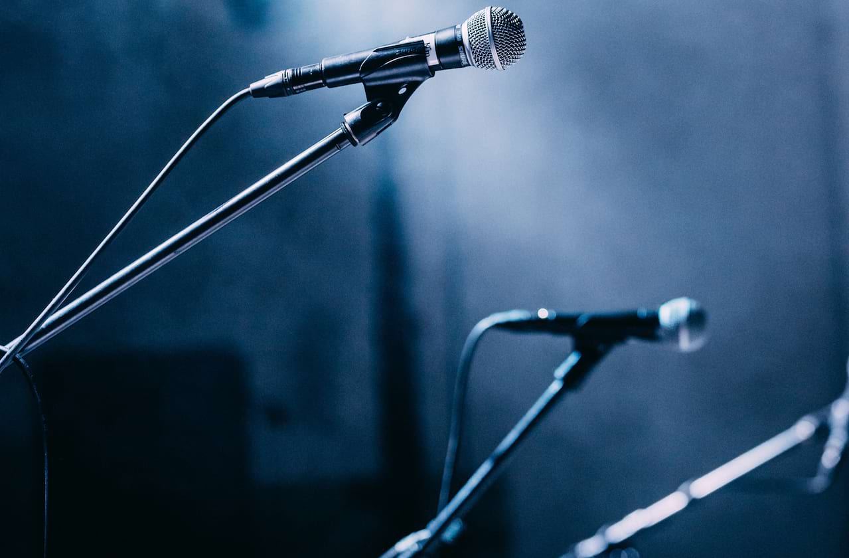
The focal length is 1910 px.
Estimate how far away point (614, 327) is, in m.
1.72
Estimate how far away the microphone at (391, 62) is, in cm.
164.2
